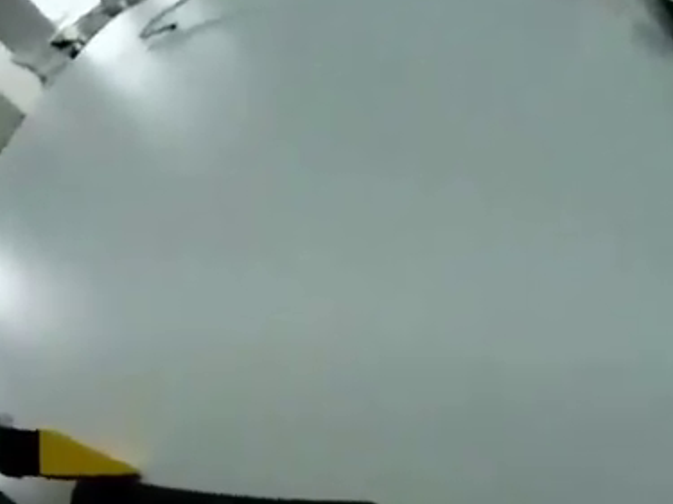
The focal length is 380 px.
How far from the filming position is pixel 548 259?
0.147 m

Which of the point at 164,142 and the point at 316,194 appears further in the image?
the point at 164,142

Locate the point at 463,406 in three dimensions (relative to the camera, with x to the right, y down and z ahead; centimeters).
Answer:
(4.8, 5.3, 12.4)

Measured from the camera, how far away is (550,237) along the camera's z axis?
0.151 meters

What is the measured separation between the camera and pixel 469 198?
0.172 m

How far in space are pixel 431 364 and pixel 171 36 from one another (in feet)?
1.792

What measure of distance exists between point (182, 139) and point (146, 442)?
0.717 feet

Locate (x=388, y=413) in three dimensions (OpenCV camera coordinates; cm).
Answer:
(2.1, 5.8, 12.9)

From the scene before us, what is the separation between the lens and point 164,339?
172 mm

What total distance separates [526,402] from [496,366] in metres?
0.018

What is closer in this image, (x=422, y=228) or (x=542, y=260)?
(x=542, y=260)

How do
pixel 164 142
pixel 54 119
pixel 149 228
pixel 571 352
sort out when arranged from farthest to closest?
pixel 54 119
pixel 164 142
pixel 149 228
pixel 571 352

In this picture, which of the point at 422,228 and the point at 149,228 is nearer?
the point at 422,228

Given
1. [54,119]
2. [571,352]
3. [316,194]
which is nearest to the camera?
[571,352]

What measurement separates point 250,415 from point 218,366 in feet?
0.093

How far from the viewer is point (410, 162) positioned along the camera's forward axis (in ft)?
0.630

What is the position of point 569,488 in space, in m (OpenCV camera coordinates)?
(0.089, 0.074, 0.098)

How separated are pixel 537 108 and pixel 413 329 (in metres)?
0.161

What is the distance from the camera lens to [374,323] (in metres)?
0.150

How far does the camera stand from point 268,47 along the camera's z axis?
31.6 centimetres

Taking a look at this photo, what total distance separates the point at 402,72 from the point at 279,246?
0.155 metres

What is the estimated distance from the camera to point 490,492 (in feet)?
0.345

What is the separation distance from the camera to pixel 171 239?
209 millimetres
